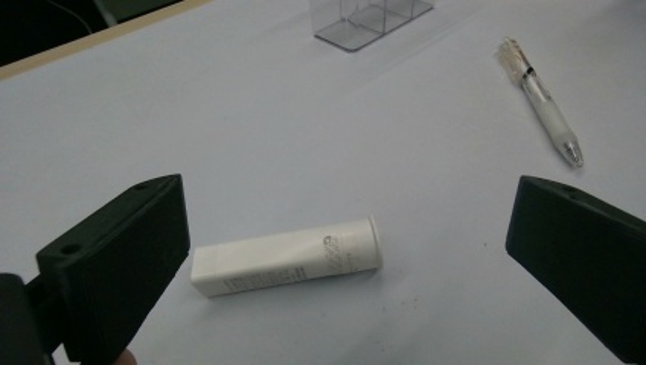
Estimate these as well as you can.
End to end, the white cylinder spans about 3 inches.
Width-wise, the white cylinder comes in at 1 inch.
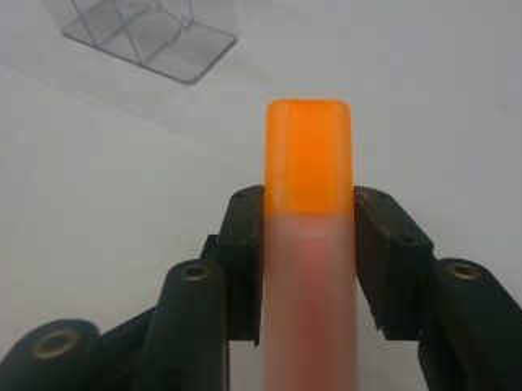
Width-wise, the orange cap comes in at 1 inch.
